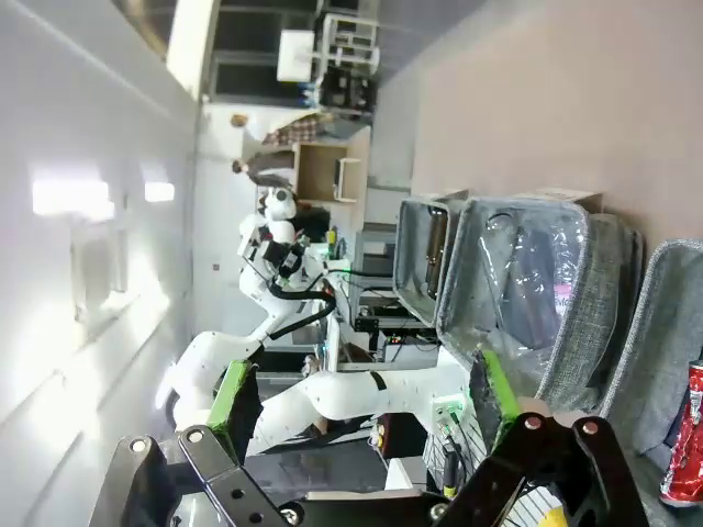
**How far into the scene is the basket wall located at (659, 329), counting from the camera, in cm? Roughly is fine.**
28

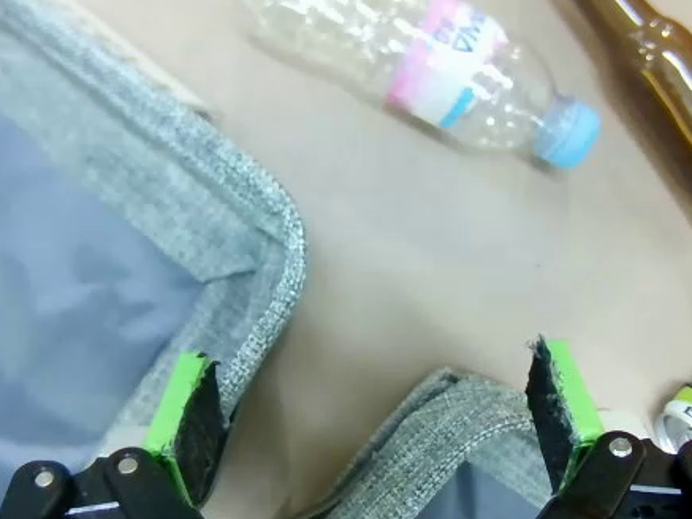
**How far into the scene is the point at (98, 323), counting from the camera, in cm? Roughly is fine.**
24

